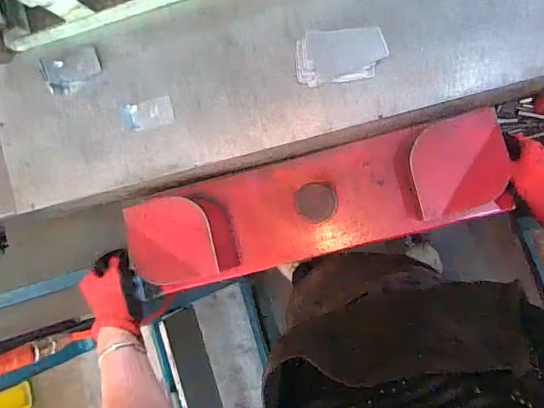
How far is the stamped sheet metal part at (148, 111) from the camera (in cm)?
60.8
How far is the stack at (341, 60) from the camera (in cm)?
55.1
